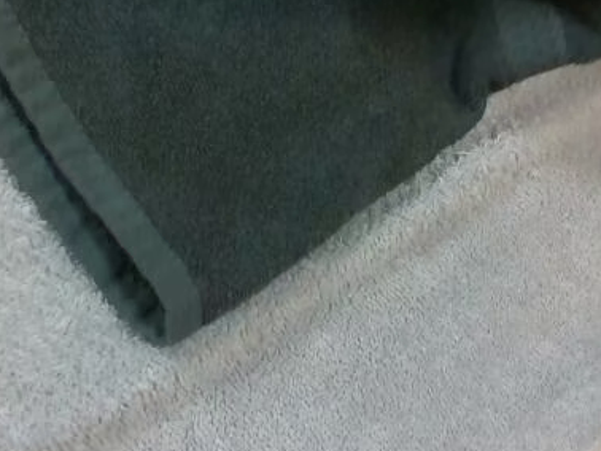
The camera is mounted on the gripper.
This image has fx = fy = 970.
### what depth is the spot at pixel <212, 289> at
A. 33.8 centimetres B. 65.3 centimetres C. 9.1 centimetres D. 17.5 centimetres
A

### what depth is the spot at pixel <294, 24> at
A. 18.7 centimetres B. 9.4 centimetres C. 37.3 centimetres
C

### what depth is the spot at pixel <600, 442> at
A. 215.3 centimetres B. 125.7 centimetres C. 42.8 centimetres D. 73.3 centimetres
C

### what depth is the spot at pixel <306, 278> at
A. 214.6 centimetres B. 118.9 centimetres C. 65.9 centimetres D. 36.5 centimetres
D

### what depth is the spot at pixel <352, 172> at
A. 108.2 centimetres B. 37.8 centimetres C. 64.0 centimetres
B

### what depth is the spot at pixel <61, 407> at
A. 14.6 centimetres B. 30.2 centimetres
B

